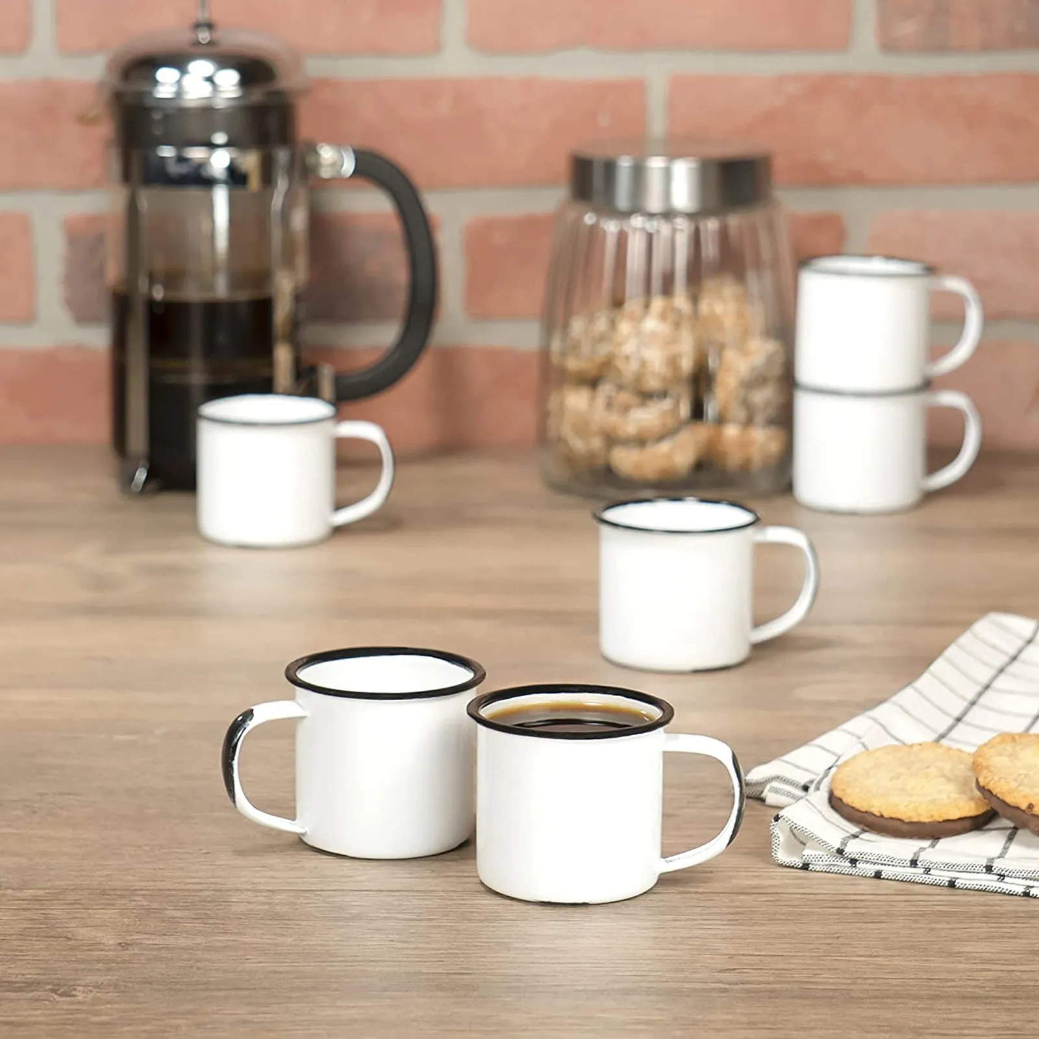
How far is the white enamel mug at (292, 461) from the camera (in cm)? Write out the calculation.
Edge pixels: (195, 471), (394, 471)
True span ≈ 9.5 cm
Span in the image = 394 - 195 = 199 px
Focal length ≈ 4330 px
Distance = focal length · true span / span in the image = 4330 · 9.5 / 199 = 206.7 cm
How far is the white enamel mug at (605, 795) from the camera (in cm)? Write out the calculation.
Edge pixels: (475, 793), (745, 793)
True span ≈ 10.6 cm
Span in the image = 745 - 475 = 270 px
Distance = focal length · true span / span in the image = 4330 · 10.6 / 270 = 170.0 cm
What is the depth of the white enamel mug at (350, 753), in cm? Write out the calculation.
Edge pixels: (221, 753), (474, 753)
True span ≈ 10.1 cm
Span in the image = 474 - 221 = 253 px
Distance = focal length · true span / span in the image = 4330 · 10.1 / 253 = 172.9 cm
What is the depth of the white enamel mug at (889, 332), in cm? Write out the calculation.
Edge pixels: (795, 324), (983, 324)
True span ≈ 9.3 cm
Span in the image = 983 - 795 = 188 px
Distance = focal length · true span / span in the image = 4330 · 9.3 / 188 = 214.2 cm
